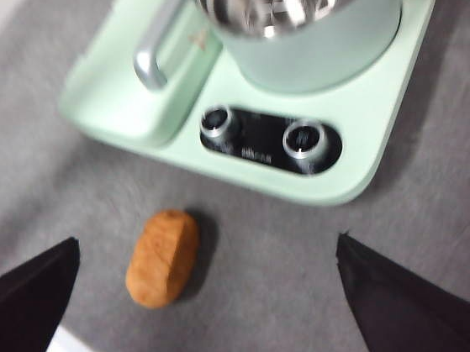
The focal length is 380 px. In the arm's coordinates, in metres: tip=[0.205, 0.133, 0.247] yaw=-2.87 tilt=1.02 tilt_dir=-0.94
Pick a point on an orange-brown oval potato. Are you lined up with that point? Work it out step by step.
Orange-brown oval potato: pixel (162, 261)
Spot straight below the gripper: (353, 332)
Gap right in the image ≈ -0.143 m
Gap up in the image ≈ 0.060 m
Image right, in the arm's axes = (cos(yaw), sin(yaw)) = (cos(-2.87), sin(-2.87)) = (-0.963, -0.268)
Image up, in the arm's axes = (-sin(yaw), cos(yaw)) = (0.268, -0.963)
Move = gap right × image right + gap up × image up = -0.143 × (-0.963, -0.268) + 0.060 × (0.268, -0.963) = (0.154, -0.019) m
New position = tip + move = (0.205, 0.133) + (0.154, -0.019) = (0.359, 0.114) m
Length of the move = √(0.154² + (-0.019)²) = 0.155 m
Lined up (within 0.02 m)? 0.155 ≥ 0.02, so no
